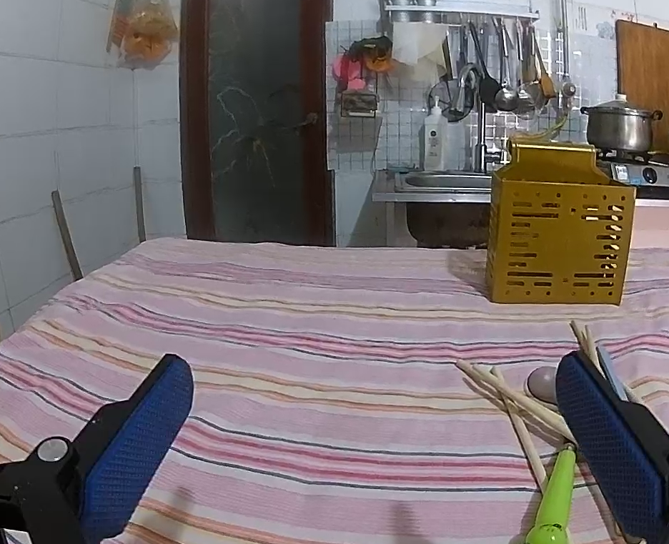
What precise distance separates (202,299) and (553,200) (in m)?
0.38

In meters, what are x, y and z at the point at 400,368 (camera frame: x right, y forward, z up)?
(0.050, 0.332, -0.074)

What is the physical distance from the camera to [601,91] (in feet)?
4.79

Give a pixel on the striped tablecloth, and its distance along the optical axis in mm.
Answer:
(299, 352), 357 mm

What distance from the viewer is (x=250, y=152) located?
1.76 m

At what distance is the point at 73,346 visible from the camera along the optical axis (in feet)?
1.11

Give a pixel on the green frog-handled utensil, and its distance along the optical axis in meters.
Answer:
(550,509), 0.170 meters

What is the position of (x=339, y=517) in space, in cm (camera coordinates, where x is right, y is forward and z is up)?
(0.0, 19.6, -12.2)

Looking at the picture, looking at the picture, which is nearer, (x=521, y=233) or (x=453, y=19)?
(x=521, y=233)

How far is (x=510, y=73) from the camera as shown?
1.44 metres

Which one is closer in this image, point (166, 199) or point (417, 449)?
point (417, 449)

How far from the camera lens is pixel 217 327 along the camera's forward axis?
1.297 ft

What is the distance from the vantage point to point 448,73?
58.07 inches

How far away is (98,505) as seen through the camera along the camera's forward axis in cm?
6.3

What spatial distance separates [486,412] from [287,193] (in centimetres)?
160.9

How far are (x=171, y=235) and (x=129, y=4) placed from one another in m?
1.05

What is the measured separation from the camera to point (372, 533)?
18.5 cm

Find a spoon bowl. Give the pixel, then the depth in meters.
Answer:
[541, 384], 0.279 meters

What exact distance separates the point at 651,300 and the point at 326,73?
4.931 ft

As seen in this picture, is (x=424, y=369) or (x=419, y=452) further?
(x=424, y=369)
